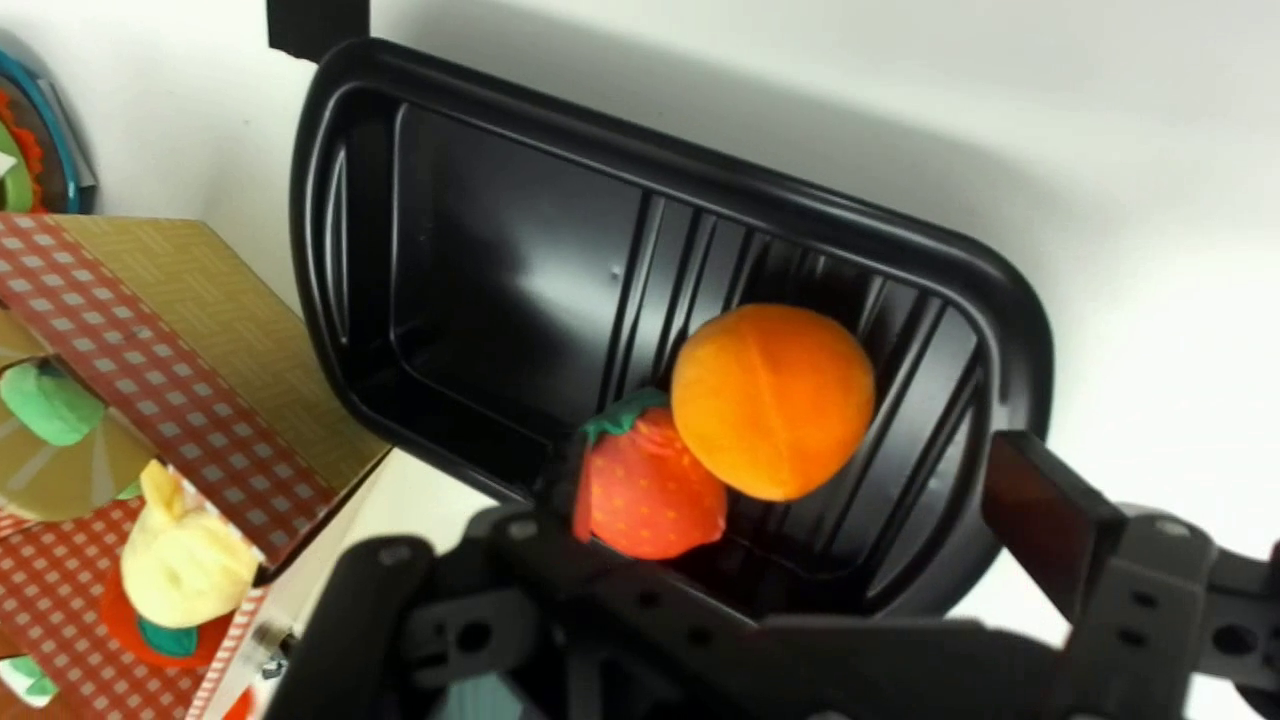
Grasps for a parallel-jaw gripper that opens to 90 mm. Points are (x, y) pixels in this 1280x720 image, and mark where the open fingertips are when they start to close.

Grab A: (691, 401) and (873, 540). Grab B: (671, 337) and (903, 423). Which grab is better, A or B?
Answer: B

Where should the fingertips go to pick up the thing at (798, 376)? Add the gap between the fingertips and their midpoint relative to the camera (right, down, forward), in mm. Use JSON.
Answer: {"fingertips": [[673, 349], [899, 421]], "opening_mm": 68, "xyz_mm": [40, 6, 212]}

